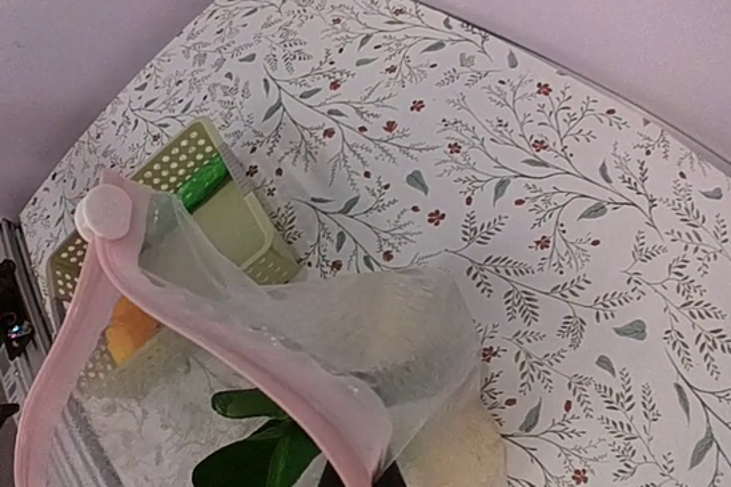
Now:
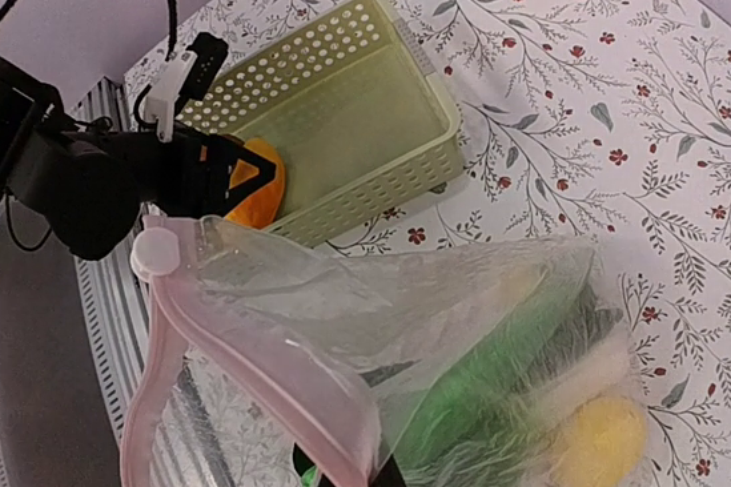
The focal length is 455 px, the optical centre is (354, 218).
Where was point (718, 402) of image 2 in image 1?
[578, 415]
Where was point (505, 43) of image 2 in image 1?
[325, 134]
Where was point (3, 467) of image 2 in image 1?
out of view
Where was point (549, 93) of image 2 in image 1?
[367, 173]
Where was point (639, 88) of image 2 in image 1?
[451, 146]
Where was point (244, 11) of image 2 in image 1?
[110, 142]
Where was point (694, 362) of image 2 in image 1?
[543, 386]
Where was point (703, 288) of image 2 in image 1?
[538, 317]
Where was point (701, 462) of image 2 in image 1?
[575, 472]
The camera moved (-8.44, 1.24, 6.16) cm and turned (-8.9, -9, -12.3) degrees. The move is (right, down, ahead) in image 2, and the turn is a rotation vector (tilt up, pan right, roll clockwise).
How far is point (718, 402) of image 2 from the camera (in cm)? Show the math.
In image 1: (578, 415)
Lens distortion: too large to triangulate
Depth by eye ~ 25.9 cm
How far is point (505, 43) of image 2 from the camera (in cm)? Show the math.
In image 1: (325, 134)
Lens distortion: too large to triangulate
Depth by eye ~ 44.4 cm
